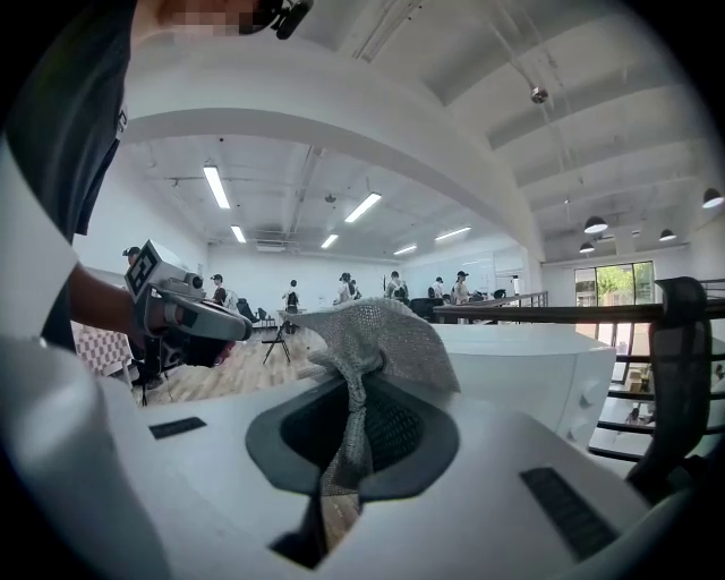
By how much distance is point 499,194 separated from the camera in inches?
81.19

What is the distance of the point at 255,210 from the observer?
390.7 cm

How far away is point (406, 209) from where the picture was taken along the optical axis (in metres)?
4.702

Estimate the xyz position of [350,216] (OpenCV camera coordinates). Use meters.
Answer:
(-0.218, -1.565, 3.558)

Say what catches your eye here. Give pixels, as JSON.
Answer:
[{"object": "grey mesh cloth", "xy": [380, 334]}]

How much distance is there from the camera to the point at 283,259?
5.778m

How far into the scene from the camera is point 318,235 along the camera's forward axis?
595.4 centimetres

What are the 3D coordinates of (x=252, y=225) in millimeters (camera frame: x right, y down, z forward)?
(-3393, -1977, 4691)

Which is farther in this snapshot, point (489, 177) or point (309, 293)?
point (309, 293)

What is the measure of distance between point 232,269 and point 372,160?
6002 millimetres

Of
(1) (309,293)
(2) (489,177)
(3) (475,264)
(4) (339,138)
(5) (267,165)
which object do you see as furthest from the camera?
(1) (309,293)

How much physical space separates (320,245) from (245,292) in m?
3.105

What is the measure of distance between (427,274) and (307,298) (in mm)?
4406

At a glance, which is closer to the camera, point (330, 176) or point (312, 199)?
point (330, 176)

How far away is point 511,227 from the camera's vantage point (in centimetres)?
226.3

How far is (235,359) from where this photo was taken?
8.915 ft

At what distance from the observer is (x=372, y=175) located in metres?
3.243

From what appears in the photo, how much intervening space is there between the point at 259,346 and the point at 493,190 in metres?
5.488
